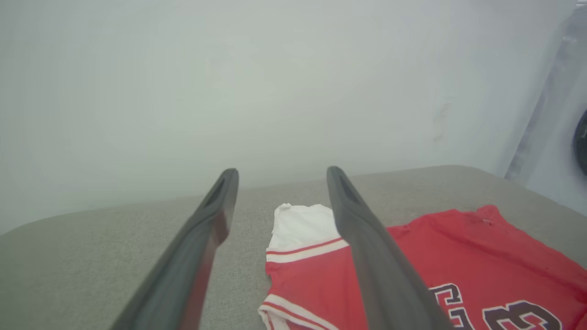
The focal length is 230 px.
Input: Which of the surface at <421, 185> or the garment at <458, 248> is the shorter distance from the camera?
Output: Should be the garment at <458, 248>.
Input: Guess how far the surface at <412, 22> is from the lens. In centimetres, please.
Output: Estimated at 61.1 cm.
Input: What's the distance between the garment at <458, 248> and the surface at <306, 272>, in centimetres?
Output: Looks like 22.3 cm.
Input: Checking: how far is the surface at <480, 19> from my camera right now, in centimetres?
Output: Its depth is about 66.7 cm.
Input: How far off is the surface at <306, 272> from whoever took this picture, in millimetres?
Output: About 274 mm from the camera.
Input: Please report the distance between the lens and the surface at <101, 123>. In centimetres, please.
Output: About 50.1 cm from the camera.
